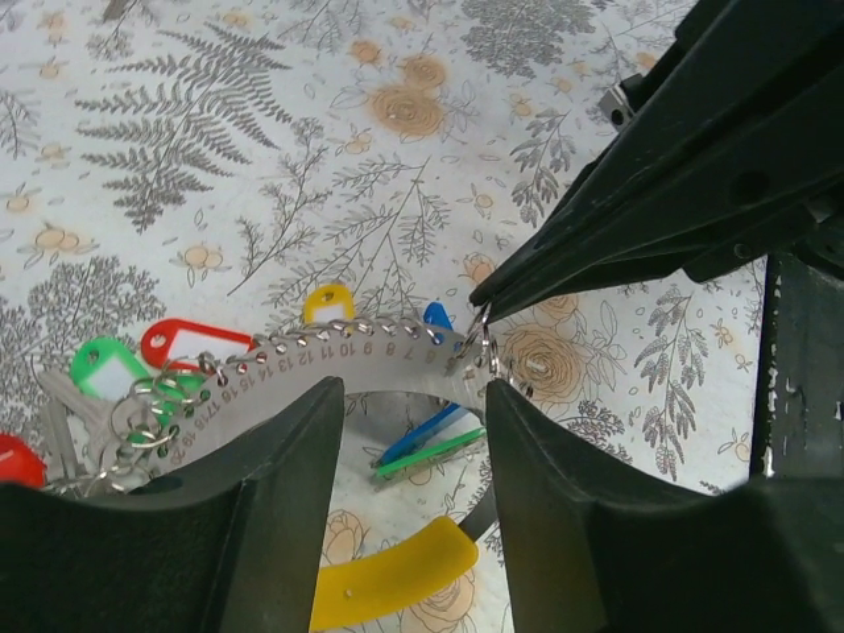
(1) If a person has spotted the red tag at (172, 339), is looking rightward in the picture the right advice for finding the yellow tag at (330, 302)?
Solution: yes
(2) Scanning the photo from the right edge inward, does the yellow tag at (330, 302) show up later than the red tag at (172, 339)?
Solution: no
